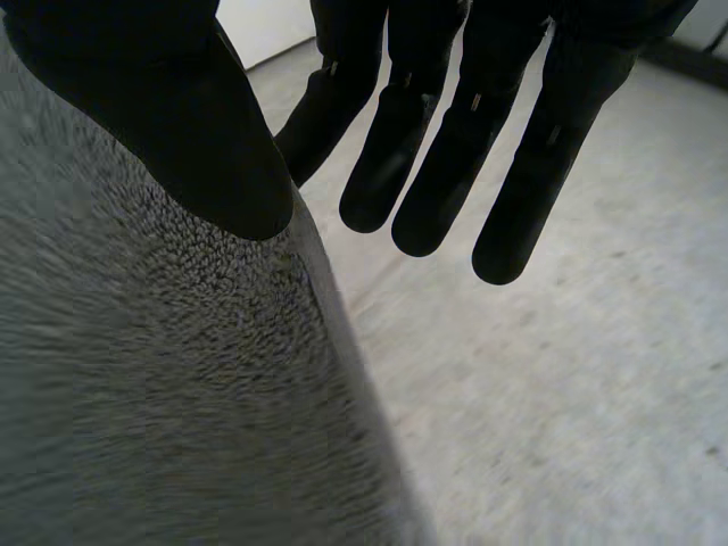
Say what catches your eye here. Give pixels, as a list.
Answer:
- towel (135, 388)

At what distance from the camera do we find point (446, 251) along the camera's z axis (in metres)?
0.725
